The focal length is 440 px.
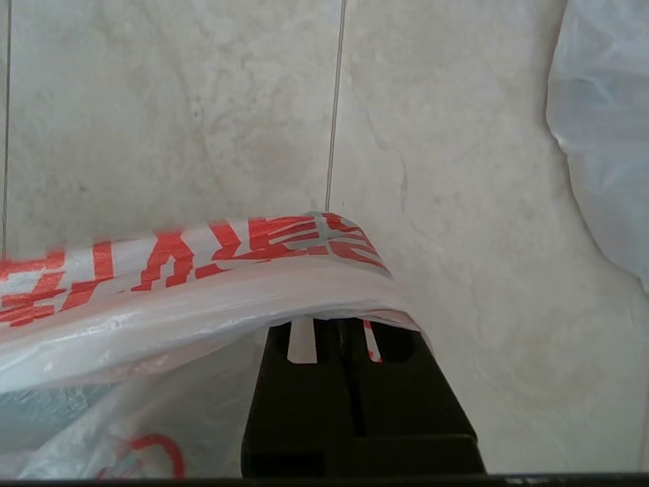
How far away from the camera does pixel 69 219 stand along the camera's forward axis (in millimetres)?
393

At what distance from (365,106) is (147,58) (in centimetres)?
20.0

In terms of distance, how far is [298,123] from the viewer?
38.9 cm

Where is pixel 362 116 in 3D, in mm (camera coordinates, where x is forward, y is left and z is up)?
(390, -32, 112)

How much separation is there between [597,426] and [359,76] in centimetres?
37.9

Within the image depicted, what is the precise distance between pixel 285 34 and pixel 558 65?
0.23 metres

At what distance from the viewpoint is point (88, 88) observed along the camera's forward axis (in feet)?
1.26

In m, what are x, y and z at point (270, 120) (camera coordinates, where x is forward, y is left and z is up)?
(0.388, 0.049, 0.109)

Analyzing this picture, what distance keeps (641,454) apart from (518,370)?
0.14 m

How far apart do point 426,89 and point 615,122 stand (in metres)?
0.14

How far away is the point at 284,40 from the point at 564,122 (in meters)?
0.24

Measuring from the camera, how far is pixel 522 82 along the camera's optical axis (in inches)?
15.40

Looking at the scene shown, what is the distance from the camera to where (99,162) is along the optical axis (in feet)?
1.28

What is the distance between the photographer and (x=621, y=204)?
351 mm

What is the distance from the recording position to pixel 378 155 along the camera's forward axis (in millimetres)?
392

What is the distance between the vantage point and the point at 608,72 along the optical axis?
335mm

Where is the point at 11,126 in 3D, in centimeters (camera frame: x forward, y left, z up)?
(38.5, 29.3, 11.0)

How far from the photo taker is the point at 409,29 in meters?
0.39
